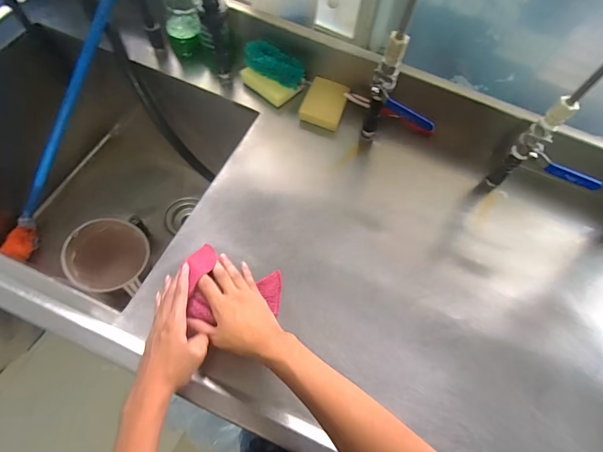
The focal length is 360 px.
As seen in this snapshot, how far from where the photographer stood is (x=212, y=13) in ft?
1.939

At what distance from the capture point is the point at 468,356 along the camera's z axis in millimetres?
521

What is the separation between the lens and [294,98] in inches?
27.37

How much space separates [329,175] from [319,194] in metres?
0.047

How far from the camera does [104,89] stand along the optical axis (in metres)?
0.952

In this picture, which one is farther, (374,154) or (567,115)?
(374,154)

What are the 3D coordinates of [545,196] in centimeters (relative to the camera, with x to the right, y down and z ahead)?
(44.2, -5.3, 62.8)

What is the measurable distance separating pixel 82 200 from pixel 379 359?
93.1cm

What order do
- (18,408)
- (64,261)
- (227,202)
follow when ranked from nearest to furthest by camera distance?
(227,202), (64,261), (18,408)

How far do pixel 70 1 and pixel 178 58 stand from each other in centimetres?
23.7

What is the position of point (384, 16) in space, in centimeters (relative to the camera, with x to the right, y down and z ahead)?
(15.8, -39.4, 66.6)

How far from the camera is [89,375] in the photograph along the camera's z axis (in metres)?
1.305

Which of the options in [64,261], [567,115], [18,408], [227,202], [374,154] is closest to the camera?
[567,115]

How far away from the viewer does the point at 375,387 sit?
0.502 m

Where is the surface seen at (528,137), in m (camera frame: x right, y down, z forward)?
(0.345, -0.134, 0.528)

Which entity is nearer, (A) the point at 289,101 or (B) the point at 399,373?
(B) the point at 399,373

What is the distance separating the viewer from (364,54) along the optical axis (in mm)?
682

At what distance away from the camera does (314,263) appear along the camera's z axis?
575 mm

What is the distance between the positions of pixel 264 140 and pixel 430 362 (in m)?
0.466

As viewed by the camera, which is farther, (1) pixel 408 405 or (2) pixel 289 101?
(2) pixel 289 101

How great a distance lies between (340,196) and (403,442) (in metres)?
0.395

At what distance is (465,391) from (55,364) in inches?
52.08

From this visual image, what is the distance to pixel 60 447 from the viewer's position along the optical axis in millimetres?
1226
